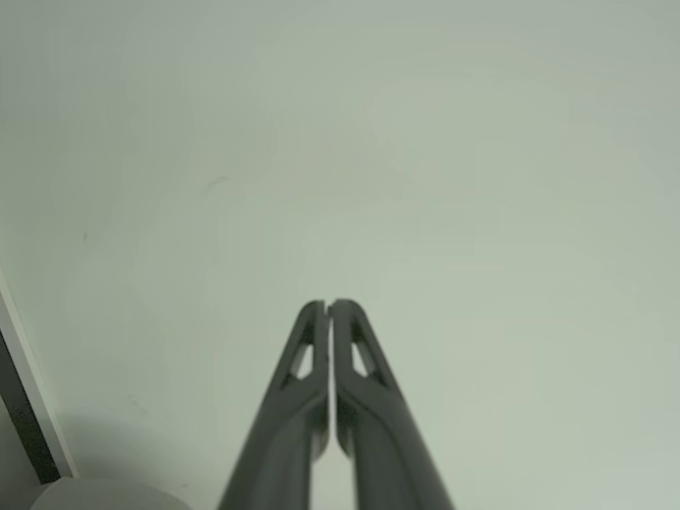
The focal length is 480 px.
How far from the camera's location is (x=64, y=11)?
0.48 m

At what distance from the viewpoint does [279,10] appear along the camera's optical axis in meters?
0.49

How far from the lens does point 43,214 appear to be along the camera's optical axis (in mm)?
584

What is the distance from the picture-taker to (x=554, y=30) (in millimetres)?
508

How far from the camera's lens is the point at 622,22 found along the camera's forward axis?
50.5 centimetres

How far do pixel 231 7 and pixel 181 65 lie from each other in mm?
80

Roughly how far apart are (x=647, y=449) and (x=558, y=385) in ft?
0.71

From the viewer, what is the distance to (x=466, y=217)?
59.8 centimetres

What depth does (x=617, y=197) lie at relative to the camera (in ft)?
1.93

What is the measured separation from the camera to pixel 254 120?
53.9 cm

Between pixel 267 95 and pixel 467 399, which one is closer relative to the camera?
pixel 267 95

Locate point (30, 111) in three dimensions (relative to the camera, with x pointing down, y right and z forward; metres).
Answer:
(-0.163, -0.350, 0.527)

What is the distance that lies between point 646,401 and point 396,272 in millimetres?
449

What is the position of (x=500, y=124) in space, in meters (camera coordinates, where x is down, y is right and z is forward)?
(-0.146, 0.179, 0.549)

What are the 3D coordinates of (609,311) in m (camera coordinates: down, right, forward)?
(0.078, 0.365, 0.659)

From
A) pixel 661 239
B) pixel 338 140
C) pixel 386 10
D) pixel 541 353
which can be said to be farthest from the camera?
pixel 541 353

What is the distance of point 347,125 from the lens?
0.54m

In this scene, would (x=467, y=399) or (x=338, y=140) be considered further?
(x=467, y=399)

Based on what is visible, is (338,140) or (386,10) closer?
(386,10)

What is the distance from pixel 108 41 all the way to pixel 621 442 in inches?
35.88

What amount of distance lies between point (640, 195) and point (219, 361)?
0.59 m

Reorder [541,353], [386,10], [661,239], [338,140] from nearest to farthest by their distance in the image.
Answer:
1. [386,10]
2. [338,140]
3. [661,239]
4. [541,353]

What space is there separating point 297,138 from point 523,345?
1.397 ft
